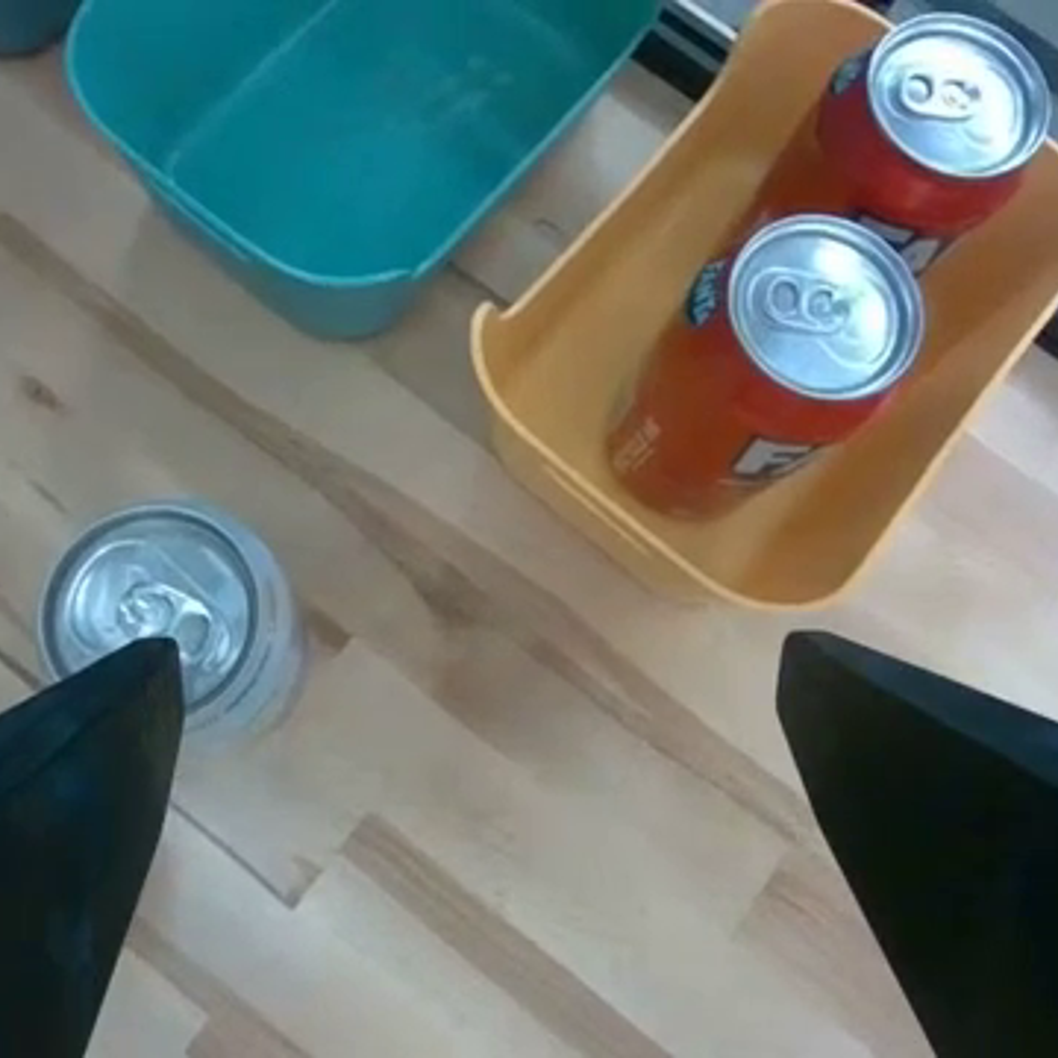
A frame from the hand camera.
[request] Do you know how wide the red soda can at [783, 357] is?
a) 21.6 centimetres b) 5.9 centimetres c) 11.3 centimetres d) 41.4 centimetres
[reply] b
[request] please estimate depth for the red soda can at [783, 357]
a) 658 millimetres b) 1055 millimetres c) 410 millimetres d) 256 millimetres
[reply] d
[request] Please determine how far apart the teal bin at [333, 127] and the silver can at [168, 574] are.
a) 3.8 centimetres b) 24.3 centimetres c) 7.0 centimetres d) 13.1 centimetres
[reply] b
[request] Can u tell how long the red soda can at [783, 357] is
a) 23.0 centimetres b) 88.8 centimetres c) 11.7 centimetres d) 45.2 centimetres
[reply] c
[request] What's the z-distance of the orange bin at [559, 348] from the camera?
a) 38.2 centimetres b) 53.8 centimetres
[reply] a
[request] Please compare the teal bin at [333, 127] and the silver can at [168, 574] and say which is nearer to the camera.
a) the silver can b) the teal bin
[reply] a
